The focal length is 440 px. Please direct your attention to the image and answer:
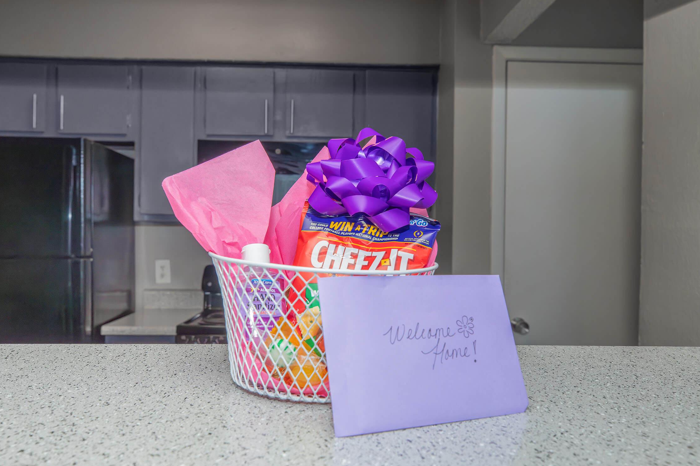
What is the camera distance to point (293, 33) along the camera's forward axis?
7.31 feet

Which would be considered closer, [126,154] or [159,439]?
[159,439]

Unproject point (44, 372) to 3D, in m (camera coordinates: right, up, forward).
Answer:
(-0.32, -0.15, 0.46)

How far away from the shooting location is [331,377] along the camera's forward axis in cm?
32

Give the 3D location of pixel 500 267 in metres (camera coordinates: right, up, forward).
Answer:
(0.70, -0.16, 2.06)

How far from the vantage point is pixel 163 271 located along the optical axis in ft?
7.90

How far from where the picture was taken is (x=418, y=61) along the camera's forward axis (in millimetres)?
2250

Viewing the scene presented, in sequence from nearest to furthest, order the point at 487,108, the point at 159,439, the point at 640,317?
the point at 159,439 → the point at 640,317 → the point at 487,108

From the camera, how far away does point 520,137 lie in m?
2.06

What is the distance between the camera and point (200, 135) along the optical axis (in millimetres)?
2212

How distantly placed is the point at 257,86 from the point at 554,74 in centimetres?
141

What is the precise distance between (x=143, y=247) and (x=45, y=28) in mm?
1167

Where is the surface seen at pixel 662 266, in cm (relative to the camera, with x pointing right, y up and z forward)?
(68, -7, 97)

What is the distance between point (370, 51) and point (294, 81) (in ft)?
1.36

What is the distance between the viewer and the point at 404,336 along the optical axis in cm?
35

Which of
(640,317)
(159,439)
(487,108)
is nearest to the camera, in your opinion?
(159,439)

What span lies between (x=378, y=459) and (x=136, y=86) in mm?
2362

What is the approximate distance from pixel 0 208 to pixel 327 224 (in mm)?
2013

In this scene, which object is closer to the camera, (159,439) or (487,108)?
(159,439)

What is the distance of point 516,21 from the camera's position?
1.79m

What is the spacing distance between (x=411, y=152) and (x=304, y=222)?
0.13 meters

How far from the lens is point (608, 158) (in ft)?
6.87
